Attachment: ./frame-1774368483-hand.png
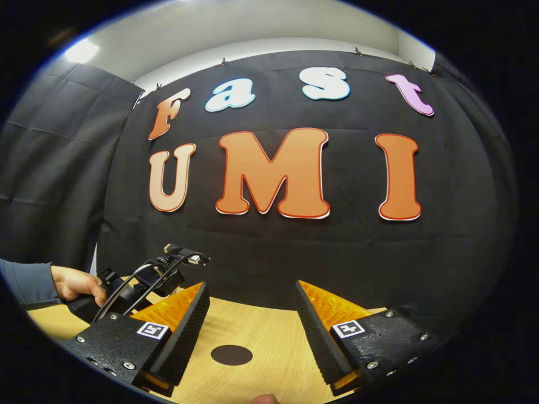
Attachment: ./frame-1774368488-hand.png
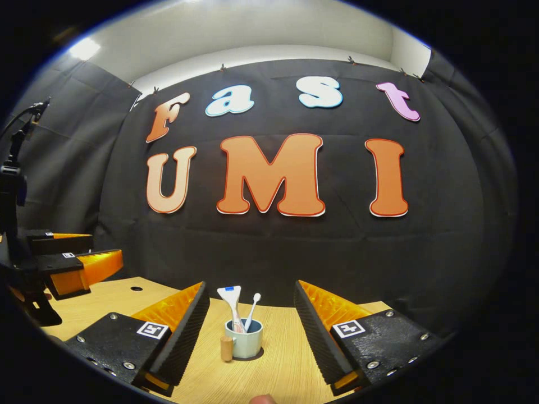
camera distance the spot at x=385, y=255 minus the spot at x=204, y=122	-0.204 m.
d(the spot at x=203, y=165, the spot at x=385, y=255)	0.748 m.
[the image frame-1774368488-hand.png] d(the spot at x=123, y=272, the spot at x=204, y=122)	0.963 m.
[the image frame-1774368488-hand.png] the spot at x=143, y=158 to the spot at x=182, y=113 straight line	0.338 m.
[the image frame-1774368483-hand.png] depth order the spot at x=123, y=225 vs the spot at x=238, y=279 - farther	The spot at x=123, y=225.
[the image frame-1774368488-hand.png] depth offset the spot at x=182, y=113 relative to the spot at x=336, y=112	0.171 m.
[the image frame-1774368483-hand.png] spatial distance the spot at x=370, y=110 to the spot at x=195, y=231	0.794 m.
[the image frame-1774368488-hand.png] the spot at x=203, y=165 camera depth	0.641 m.
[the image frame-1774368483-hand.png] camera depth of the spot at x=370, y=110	0.460 m.
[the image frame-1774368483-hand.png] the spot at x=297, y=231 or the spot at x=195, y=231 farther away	The spot at x=195, y=231.
